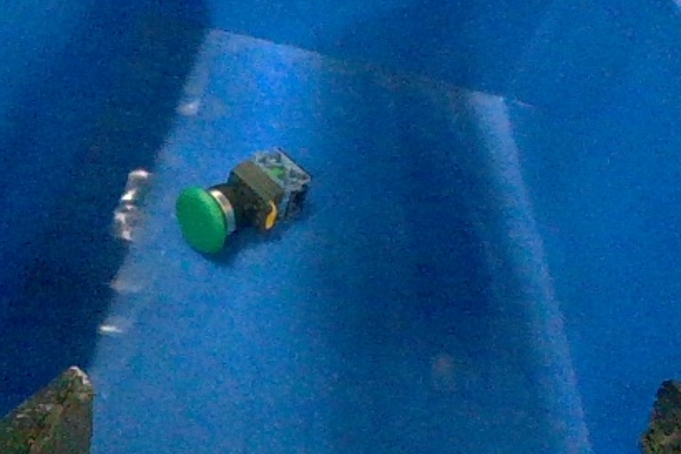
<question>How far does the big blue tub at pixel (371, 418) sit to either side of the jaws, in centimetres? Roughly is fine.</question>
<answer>Right by 2cm.</answer>
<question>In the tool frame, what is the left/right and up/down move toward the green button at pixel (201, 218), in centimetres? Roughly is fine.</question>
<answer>Left by 7cm, down by 10cm.</answer>
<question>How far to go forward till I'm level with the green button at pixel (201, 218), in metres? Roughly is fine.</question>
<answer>0.25m.</answer>
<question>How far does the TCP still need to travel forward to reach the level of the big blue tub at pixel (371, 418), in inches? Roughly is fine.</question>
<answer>7in.</answer>
